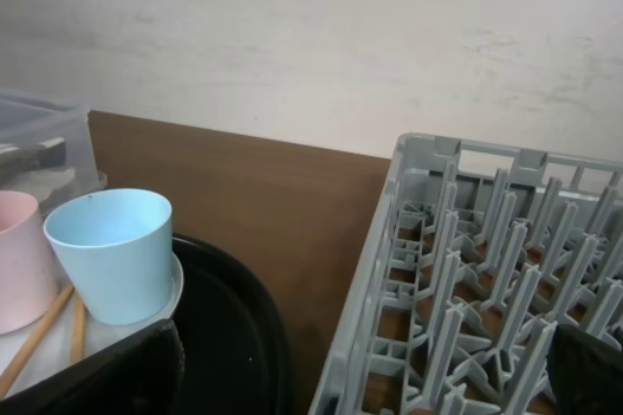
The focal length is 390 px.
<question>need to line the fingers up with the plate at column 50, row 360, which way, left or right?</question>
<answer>left</answer>
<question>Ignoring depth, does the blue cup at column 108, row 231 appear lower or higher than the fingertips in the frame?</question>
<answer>higher</answer>
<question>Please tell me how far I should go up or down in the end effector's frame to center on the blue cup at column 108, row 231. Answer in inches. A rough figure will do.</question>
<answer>3 inches down</answer>
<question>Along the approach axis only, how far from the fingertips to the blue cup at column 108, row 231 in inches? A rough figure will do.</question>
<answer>~7 inches</answer>
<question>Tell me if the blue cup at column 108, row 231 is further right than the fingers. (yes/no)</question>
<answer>no</answer>
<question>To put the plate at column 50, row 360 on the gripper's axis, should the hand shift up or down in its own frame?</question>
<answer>down</answer>
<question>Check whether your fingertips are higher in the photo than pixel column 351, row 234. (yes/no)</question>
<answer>no</answer>
